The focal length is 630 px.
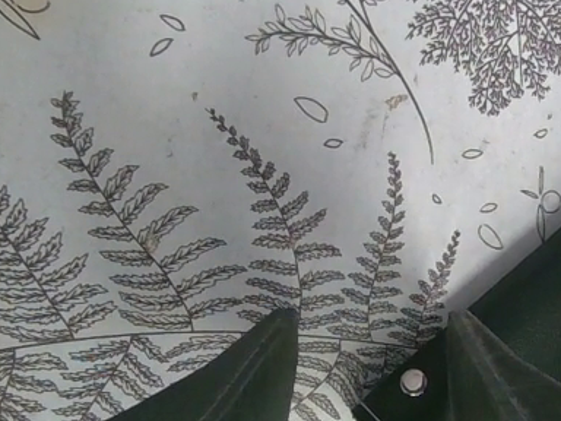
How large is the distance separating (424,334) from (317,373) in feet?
0.100

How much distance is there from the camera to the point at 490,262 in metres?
0.163

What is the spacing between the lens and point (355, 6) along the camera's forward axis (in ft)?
0.464

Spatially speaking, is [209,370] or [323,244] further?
[323,244]

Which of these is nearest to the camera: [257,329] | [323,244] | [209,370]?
[209,370]

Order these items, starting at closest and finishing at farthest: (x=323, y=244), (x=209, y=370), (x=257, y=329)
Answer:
(x=209, y=370) → (x=257, y=329) → (x=323, y=244)

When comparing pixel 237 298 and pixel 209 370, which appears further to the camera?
pixel 237 298

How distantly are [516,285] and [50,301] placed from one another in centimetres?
11.0

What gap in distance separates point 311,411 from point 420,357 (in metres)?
0.031

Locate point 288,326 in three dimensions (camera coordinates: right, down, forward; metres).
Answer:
(0.002, 0.025, 0.136)

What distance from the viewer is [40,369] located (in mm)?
140

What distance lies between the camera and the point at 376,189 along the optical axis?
5.93 inches

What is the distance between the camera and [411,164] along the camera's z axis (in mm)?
152

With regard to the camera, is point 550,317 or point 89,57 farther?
point 550,317

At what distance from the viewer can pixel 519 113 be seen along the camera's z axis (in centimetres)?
15.6

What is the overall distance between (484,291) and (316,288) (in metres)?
0.048

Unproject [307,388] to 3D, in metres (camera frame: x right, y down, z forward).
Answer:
(0.007, 0.045, 0.157)

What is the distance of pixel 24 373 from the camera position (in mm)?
139

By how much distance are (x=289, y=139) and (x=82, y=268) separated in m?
0.052

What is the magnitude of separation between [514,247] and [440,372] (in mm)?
41

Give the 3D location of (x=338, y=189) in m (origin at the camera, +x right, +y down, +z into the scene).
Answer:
(0.014, -0.005, 0.148)

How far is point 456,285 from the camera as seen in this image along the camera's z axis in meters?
0.162

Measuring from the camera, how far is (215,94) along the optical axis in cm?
13.8
